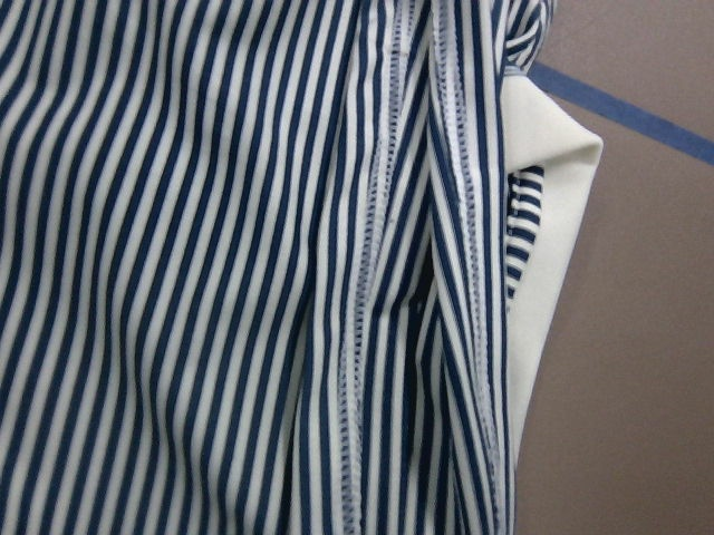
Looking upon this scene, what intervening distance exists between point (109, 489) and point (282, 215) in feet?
0.312

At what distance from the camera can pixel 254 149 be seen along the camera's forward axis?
0.162 m

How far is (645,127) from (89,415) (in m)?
0.221

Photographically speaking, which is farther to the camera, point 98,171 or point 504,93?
point 504,93

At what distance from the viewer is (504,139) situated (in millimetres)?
176

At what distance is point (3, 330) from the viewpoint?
14.8 cm

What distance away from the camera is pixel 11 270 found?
150 millimetres

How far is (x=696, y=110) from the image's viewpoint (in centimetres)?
20.9

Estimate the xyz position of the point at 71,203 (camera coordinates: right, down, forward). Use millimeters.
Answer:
(-85, -19, 152)

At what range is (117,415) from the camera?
151mm

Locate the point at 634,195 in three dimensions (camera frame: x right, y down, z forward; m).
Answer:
(0.106, -0.027, 0.199)

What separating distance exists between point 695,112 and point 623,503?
15.6 centimetres

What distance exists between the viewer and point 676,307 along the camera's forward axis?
0.198 m

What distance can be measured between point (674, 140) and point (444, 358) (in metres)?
0.136

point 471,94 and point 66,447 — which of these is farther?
point 471,94

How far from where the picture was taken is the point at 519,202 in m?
0.177

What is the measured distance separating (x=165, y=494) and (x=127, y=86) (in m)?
0.125

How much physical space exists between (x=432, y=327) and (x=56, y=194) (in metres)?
0.120

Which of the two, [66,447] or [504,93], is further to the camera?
[504,93]

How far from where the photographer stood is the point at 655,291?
7.74 inches

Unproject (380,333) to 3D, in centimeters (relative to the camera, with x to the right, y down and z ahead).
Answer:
(0.7, 2.1, 16.1)
